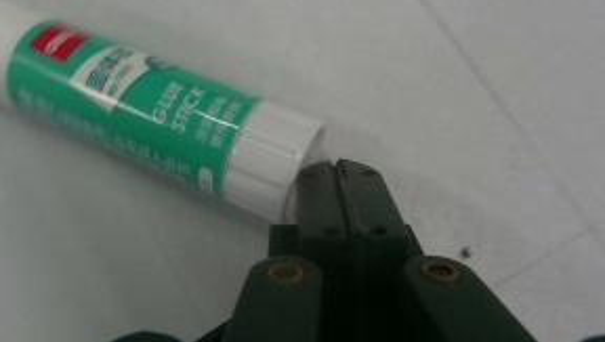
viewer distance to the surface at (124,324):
11.8 cm
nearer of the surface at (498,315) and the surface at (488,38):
the surface at (498,315)
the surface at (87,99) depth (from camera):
10.7 cm
